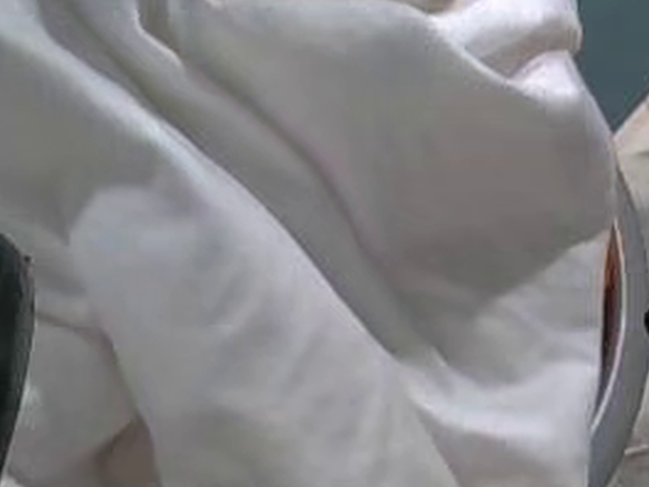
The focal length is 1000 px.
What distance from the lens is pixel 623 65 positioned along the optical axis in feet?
1.524

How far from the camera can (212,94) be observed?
0.204 metres

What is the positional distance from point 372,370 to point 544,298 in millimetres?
67

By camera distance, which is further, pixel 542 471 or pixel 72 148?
pixel 542 471

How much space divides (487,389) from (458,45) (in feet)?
0.269

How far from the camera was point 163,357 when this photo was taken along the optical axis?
186 millimetres

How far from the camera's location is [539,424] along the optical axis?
0.803 ft

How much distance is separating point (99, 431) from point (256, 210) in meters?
0.056

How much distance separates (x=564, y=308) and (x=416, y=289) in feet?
0.146

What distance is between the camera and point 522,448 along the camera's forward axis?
23.8cm

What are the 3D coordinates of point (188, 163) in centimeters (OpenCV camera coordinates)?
(-2.6, -1.5, 19.2)

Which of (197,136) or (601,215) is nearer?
(197,136)

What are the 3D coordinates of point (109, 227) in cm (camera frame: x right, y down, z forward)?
(-4.1, -0.3, 18.8)

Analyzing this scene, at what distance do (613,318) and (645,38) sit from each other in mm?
182

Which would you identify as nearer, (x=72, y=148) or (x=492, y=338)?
(x=72, y=148)

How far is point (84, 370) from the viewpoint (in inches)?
7.77

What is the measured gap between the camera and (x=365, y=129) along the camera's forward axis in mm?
212

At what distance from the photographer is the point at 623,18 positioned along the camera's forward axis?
0.452 meters

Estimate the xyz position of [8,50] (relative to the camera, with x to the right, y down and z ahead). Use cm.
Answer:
(-5.8, -3.5, 18.2)

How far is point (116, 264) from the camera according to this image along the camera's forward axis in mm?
187

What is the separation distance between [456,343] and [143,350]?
87 millimetres
